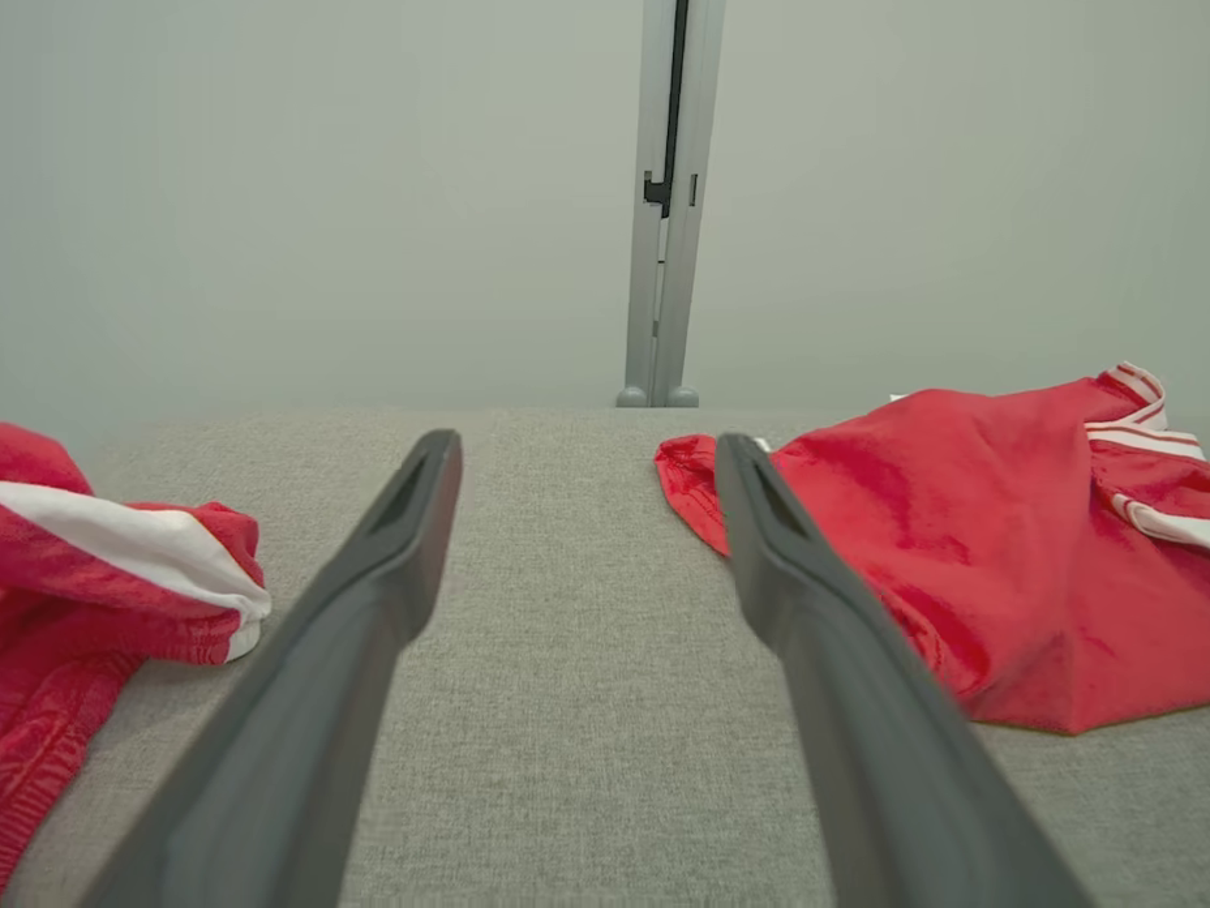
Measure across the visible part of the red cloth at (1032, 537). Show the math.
Actual span ≈ 16.8 cm
Opposite edges: (968, 394), (1114, 720)
Apparent span = √((1114 − 968)² + (720 − 394)²) = 357 px
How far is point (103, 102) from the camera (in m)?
0.643
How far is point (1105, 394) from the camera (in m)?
0.442
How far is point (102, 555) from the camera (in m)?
0.209
